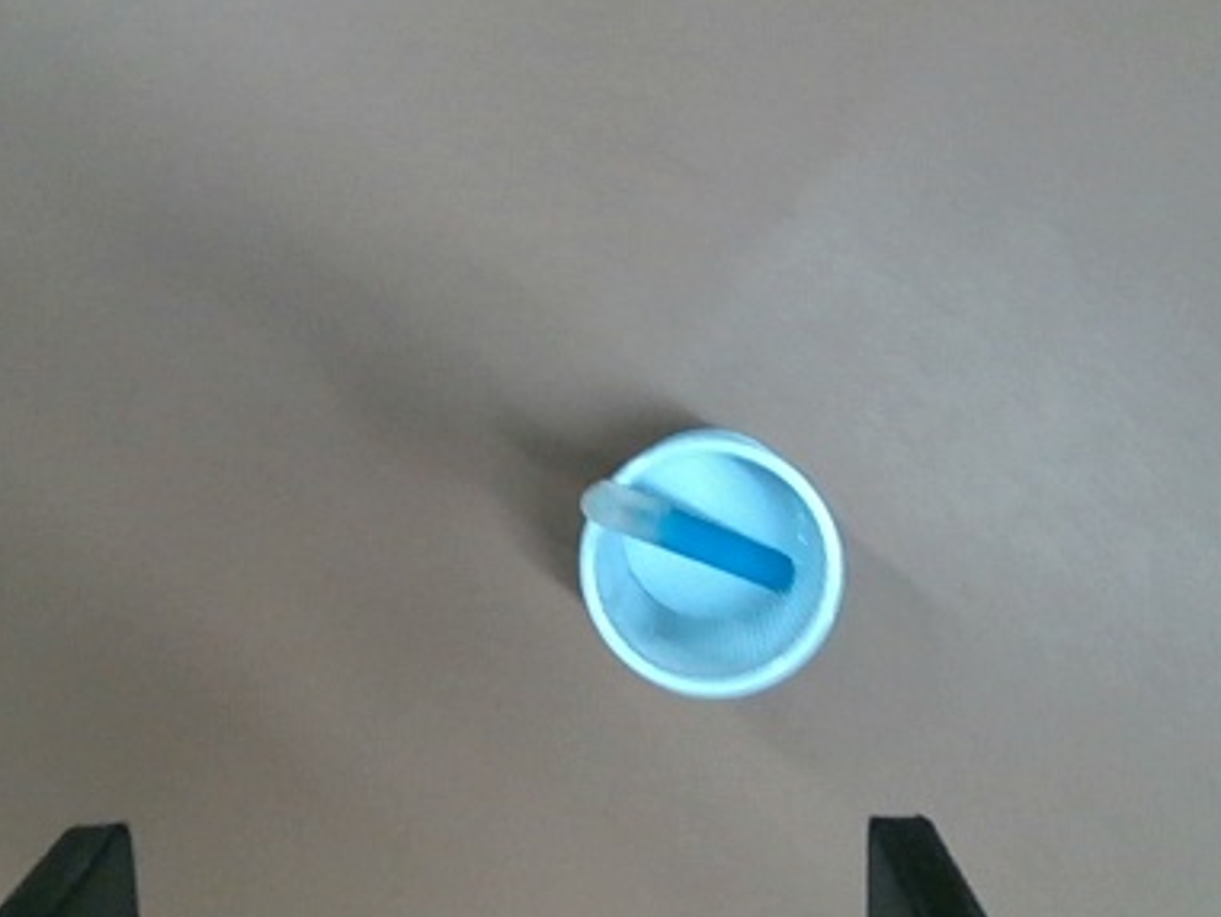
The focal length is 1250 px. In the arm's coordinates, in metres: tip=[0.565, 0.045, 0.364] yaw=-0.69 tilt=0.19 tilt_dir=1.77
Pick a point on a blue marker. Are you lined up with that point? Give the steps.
Blue marker: pixel (616, 508)
Spot straight below the gripper: (665, 553)
Gap right in the image ≈ -0.014 m
Gap up in the image ≈ 0.020 m
Image right, in the arm's axes = (cos(yaw), sin(yaw)) = (cos(-0.69), sin(-0.69)) = (0.771, -0.637)
Image up, in the arm's axes = (-sin(yaw), cos(yaw)) = (0.637, 0.771)
Move = gap right × image right + gap up × image up = -0.014 × (0.771, -0.637) + 0.020 × (0.637, 0.771) = (0.002, 0.024) m
New position = tip + move = (0.565, 0.045) + (0.002, 0.024) = (0.567, 0.069) m
Distance to move = √(0.002² + 0.024²) = 0.024 m
Lined up (within 0.02 m)? 0.024 ≥ 0.02, so no
